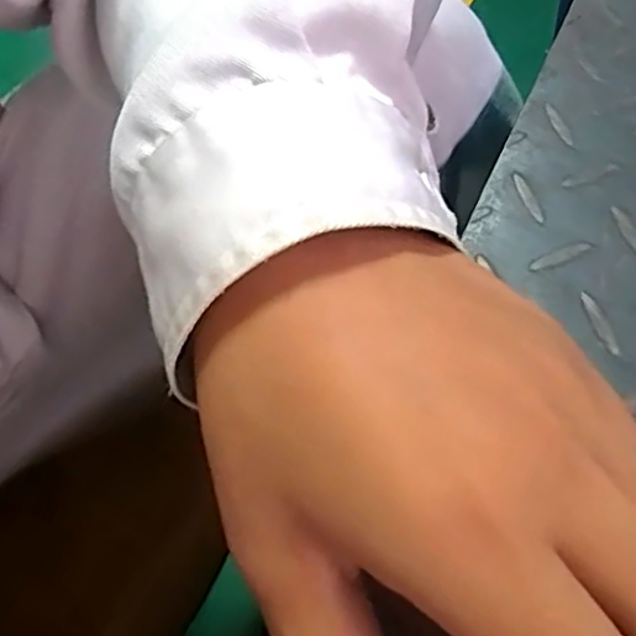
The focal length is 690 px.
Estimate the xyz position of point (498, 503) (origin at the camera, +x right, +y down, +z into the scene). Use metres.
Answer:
(0.032, 0.032, 0.126)

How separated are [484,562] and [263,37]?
130 mm

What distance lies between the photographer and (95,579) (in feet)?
1.623

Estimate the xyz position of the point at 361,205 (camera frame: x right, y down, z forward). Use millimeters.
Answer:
(10, -26, 153)

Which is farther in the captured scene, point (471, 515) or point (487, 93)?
point (487, 93)

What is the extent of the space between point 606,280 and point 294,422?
0.459 feet

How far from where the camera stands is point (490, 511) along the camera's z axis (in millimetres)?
125

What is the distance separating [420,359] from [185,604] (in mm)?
414

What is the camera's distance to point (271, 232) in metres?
0.148

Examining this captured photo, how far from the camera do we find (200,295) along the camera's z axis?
155mm

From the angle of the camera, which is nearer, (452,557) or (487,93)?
(452,557)

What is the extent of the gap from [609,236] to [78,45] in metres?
0.211

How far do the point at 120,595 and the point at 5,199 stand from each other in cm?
26.7

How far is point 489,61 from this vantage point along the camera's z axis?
11.54 inches

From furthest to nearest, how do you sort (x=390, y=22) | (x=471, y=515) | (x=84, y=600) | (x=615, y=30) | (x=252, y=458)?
1. (x=84, y=600)
2. (x=615, y=30)
3. (x=390, y=22)
4. (x=252, y=458)
5. (x=471, y=515)

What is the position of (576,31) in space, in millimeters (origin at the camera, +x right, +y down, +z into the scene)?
(116, -129, 281)

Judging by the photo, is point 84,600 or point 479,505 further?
point 84,600

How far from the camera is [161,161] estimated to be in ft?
0.568

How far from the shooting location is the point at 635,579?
0.426 ft

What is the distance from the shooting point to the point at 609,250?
0.234 meters

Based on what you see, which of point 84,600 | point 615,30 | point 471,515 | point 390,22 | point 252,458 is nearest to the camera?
point 471,515

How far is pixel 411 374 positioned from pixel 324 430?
0.76 inches

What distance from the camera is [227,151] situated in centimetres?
16.0
